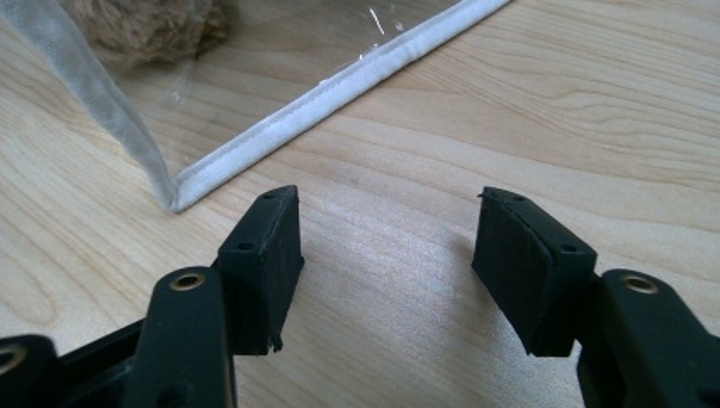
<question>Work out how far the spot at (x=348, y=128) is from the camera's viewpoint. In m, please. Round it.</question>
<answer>Seen from the camera, the spot at (x=348, y=128) lies at a depth of 0.13 m.</answer>
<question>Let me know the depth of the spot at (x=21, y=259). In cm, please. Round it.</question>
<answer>The spot at (x=21, y=259) appears at a camera distance of 11 cm.</answer>
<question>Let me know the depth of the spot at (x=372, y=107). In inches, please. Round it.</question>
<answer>Measured from the camera, the spot at (x=372, y=107) is 5 in away.</answer>
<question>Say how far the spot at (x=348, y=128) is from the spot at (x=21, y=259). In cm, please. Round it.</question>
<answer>Between the spot at (x=348, y=128) and the spot at (x=21, y=259), the distance is 11 cm.</answer>
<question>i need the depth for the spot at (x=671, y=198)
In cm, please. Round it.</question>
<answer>From the lens, the spot at (x=671, y=198) is about 12 cm away.</answer>
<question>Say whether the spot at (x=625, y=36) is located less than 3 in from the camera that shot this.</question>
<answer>No.</answer>
